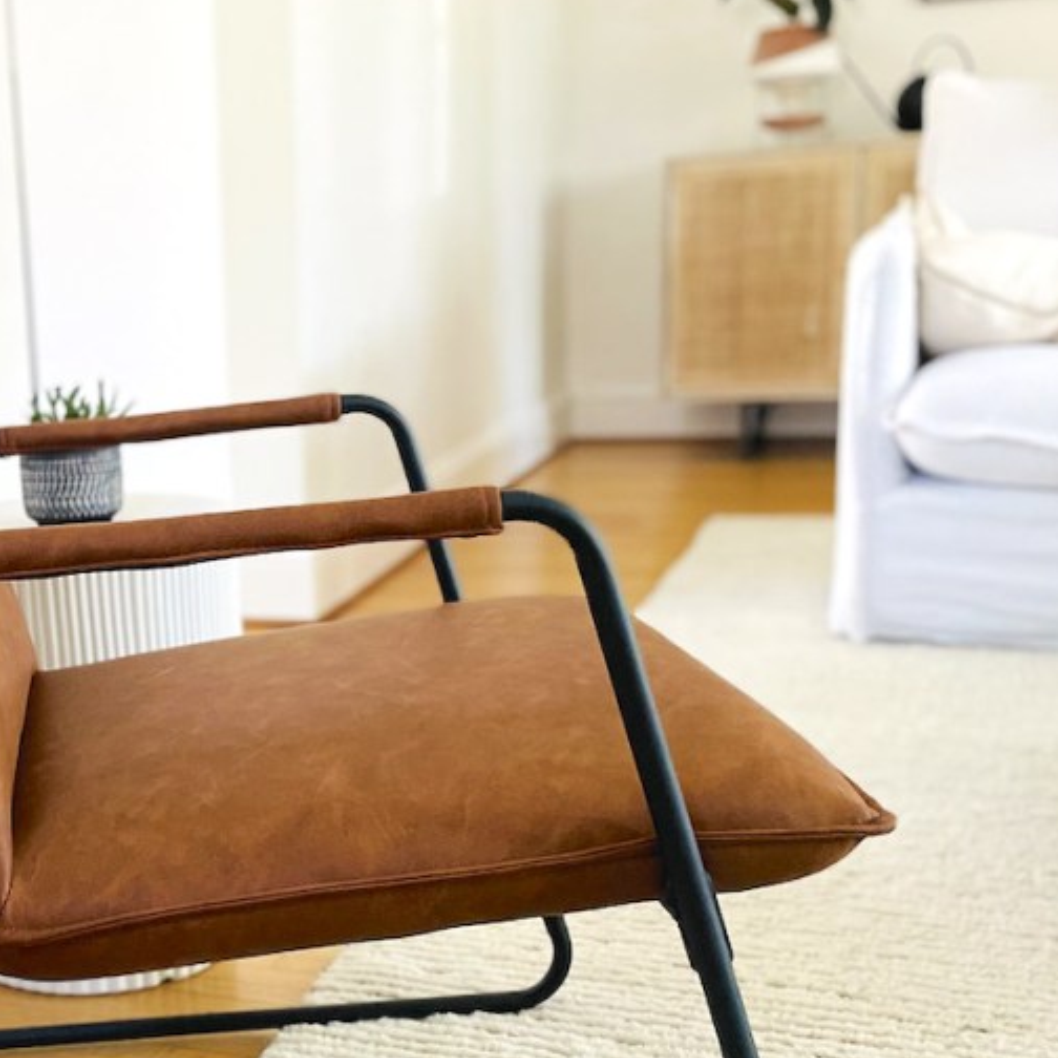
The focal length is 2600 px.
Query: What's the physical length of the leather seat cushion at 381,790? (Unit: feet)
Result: ~1.8 ft.
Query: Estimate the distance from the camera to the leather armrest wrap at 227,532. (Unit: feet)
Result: ~5.2 ft.
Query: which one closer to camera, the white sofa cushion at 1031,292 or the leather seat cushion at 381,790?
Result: The leather seat cushion.
